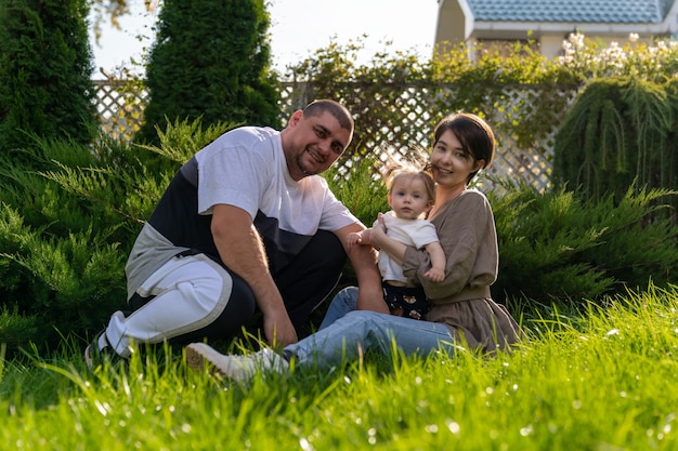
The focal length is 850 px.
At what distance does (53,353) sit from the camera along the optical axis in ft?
12.9

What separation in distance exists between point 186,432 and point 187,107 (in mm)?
5701

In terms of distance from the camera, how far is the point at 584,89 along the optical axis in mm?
7512

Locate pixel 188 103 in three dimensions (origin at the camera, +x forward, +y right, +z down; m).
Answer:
(7.45, -1.32, -1.07)

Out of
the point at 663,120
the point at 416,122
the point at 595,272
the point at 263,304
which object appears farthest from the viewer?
the point at 416,122

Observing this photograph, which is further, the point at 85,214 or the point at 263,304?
the point at 85,214

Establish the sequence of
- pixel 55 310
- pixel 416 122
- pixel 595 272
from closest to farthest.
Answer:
pixel 55 310, pixel 595 272, pixel 416 122

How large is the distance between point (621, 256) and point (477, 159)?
188 centimetres

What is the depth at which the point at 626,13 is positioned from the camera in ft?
56.6

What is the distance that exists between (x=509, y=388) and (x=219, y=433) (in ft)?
3.09

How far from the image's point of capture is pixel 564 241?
15.8ft

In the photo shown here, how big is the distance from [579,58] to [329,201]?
657cm

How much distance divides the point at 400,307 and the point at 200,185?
3.31 ft

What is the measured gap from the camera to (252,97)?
24.6 feet

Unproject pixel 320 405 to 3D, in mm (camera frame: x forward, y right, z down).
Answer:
(2529, -56, 536)

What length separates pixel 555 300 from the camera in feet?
15.8

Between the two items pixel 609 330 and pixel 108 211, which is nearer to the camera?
pixel 609 330

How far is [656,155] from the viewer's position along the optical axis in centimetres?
713

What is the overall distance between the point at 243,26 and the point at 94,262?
3989 mm

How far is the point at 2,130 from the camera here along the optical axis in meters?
6.32

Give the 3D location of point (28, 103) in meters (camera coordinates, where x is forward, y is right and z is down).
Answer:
(6.43, -2.35, -0.93)

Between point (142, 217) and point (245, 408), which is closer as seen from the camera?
point (245, 408)

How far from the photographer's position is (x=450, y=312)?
11.6 feet
